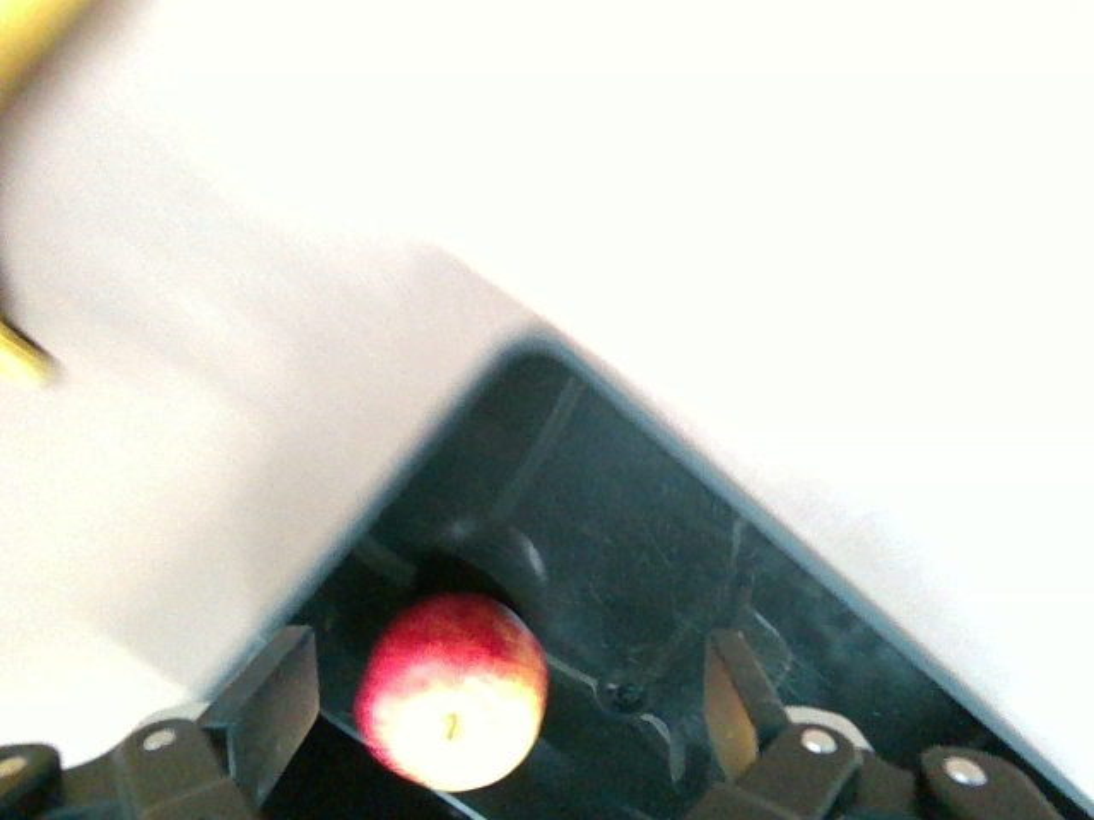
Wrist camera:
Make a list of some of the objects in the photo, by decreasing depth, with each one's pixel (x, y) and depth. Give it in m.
1. black plastic bin: [623, 550]; 0.297 m
2. red apple: [452, 694]; 0.246 m

